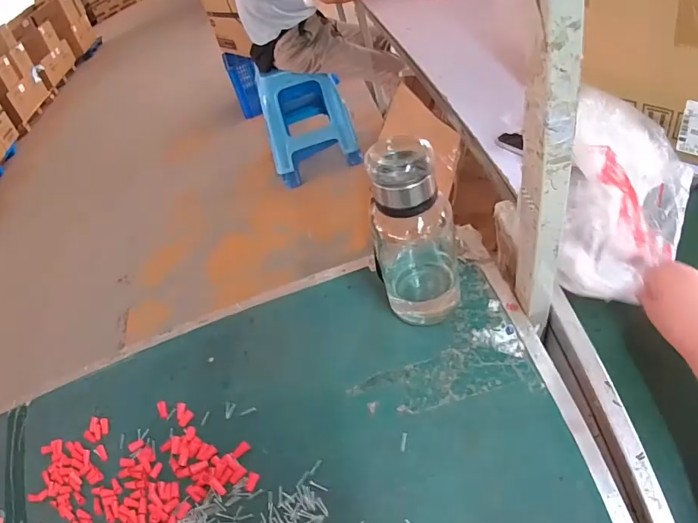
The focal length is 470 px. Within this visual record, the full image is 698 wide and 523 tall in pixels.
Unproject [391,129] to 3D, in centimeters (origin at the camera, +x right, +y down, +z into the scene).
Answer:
(10.7, -36.7, 125.0)

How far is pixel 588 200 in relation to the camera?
1.508 ft

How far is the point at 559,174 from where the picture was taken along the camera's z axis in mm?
372

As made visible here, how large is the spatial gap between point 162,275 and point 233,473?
1700 mm

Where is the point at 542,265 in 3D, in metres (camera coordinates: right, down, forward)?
(0.201, 0.000, 0.460)

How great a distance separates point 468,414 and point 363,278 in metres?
0.24

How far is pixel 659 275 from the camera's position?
1.334 feet

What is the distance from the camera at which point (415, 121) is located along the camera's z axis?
3.701 ft

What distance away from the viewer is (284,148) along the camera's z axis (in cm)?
197.1

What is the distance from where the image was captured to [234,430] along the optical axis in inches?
20.14

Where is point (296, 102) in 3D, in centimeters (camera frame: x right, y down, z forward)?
(-24.7, -71.9, 201.1)

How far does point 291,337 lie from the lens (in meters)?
0.59

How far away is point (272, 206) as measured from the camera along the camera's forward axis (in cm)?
208.3

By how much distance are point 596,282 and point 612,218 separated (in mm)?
75

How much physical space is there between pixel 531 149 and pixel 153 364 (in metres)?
0.56

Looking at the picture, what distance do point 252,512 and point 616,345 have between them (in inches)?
17.72

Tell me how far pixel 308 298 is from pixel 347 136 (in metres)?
1.48

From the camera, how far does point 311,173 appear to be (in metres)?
2.08
